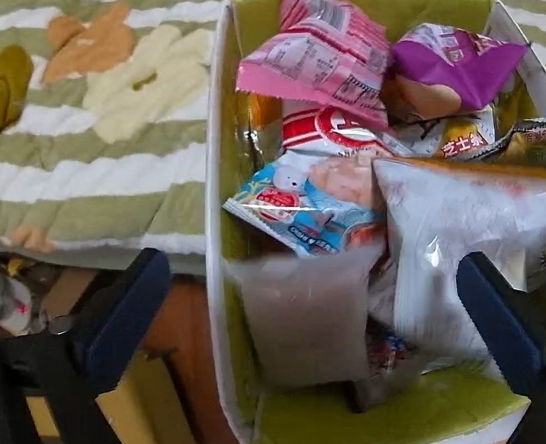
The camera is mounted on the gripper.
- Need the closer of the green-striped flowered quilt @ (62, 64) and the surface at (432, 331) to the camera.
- The surface at (432, 331)
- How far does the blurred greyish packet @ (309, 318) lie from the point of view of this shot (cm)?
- 17.7 cm
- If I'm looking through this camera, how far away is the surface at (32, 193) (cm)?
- 49.3 cm
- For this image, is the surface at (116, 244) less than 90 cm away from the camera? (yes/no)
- Yes
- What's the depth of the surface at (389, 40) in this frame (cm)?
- 27.0 cm
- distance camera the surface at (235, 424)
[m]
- 0.151 m
